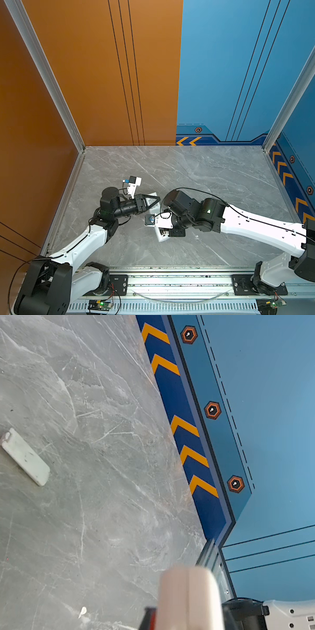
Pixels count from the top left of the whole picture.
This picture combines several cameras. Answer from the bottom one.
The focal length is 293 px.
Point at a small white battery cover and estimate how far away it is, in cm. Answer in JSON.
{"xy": [24, 457], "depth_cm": 29.1}
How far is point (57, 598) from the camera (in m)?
0.292
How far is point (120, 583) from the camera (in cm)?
39.0
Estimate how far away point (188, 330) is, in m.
0.777
